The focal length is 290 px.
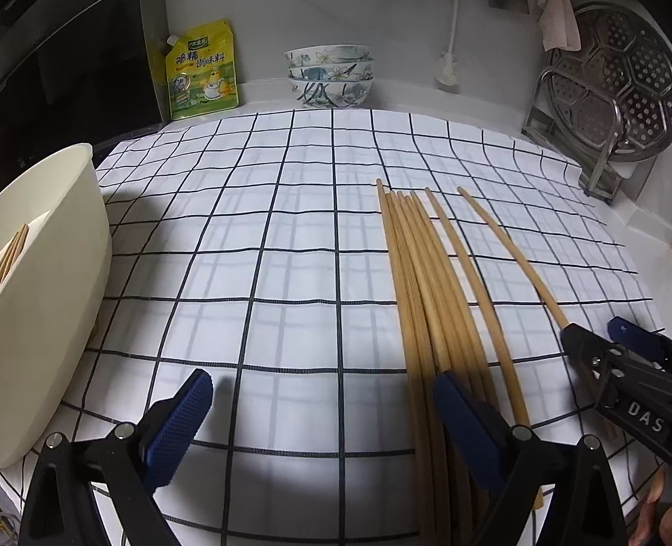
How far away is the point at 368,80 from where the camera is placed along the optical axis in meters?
0.313

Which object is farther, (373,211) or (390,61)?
(390,61)

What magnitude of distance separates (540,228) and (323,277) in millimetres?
207

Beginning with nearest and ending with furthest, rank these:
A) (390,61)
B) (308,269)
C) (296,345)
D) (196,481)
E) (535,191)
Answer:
(196,481) < (296,345) < (308,269) < (535,191) < (390,61)

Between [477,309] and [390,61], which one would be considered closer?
[477,309]

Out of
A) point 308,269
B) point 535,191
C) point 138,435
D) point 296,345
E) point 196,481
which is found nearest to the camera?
point 138,435

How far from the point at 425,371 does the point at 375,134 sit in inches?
10.52

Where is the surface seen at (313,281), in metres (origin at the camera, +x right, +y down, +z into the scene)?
(-0.013, 0.005, 0.158)

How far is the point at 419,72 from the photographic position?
15.03 inches

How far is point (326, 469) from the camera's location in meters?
0.094

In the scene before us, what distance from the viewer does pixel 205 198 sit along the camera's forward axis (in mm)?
211

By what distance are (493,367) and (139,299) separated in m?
0.207

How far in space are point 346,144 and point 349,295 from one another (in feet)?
0.636

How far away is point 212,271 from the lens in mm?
161

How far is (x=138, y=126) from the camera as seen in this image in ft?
1.160

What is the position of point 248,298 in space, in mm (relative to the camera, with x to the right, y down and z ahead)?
(-47, 14, 148)

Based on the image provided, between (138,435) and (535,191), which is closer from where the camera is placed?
(138,435)

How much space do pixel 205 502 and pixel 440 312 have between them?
14.5 centimetres

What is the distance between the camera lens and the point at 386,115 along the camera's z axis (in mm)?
301

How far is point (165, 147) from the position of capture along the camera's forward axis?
0.282m

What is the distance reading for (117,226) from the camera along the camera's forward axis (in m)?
0.190

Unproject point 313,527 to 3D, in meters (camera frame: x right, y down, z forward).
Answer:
(-0.008, 0.097, 0.077)

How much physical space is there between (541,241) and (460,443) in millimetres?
200
